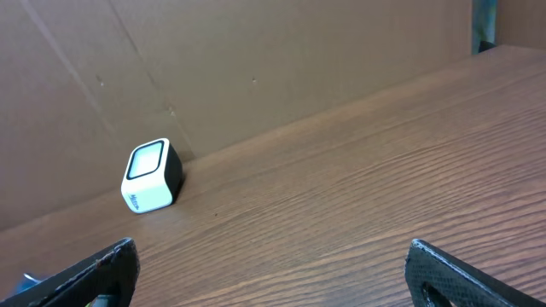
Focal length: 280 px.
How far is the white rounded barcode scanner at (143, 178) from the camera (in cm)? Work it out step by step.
True size ≈ 11.5 cm
Edges: (121, 186), (181, 166)
Size in pixels = √((181 − 121)² + (186 − 166)²) = 63 px
Distance from the camera = focal length × true size ÷ size in pixels = 280 × 11.5 ÷ 63 = 51.1 cm
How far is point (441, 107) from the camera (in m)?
0.48
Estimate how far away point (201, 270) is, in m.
0.35
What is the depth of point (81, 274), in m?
0.07
